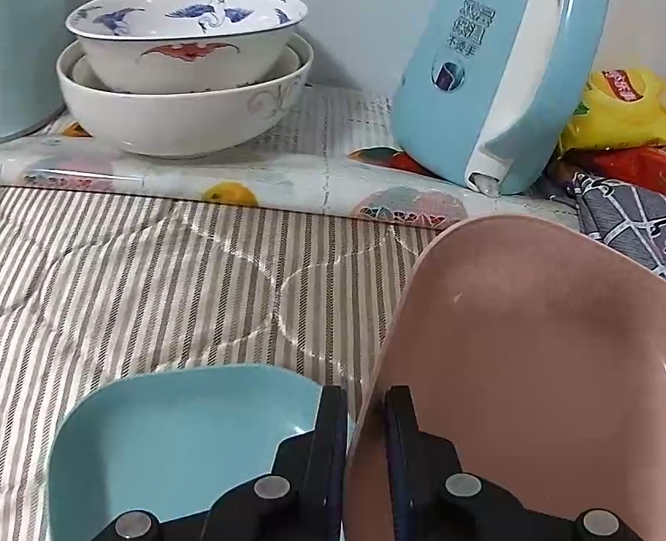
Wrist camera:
Which has more distance from the camera: the surface at (658, 424) or the surface at (328, 331)?
surface at (328, 331)
Which has more distance from the camera: the surface at (432, 459) or the surface at (211, 490)?
surface at (211, 490)
Which has more distance from the camera: the surface at (22, 20) or the surface at (522, 517)?
surface at (22, 20)
Please estimate how far the surface at (658, 424) lies from the surface at (22, 20). [inches] No need to be exact.
18
Estimate how far from the lens the surface at (221, 24) is. [inches] No need to be exact.
14
How distant is the surface at (211, 490) from the surface at (221, 24) (inches)? No need to be exact.
14
